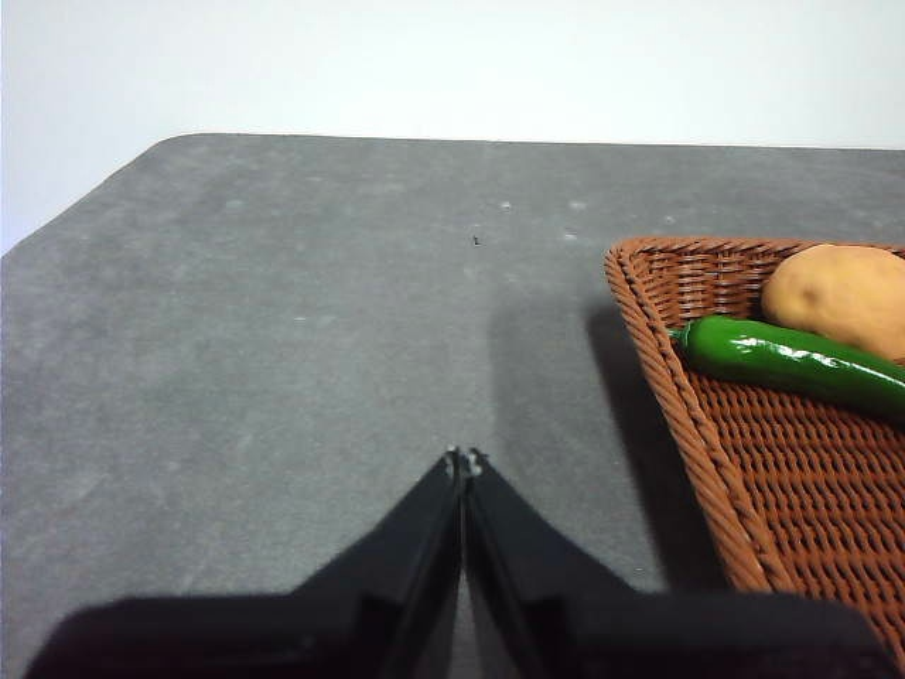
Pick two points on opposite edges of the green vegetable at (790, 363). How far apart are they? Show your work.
Physical size ≈ 3.0 cm
Opposite edges: (784, 390), (799, 331)
Size in pixels = √((799 - 784)² + (390 - 331)²) = 61 px
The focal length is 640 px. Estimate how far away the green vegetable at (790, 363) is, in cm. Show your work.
Distance = focal length × physical size / size in pixels = 640 × 3.0 / 61 = 31.5 cm
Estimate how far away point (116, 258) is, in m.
0.463
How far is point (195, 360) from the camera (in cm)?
36.2
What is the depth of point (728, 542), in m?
0.195
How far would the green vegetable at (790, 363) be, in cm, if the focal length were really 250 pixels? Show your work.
Distance = focal length × physical size / size in pixels = 250 × 3.0 / 61 = 12.3 cm
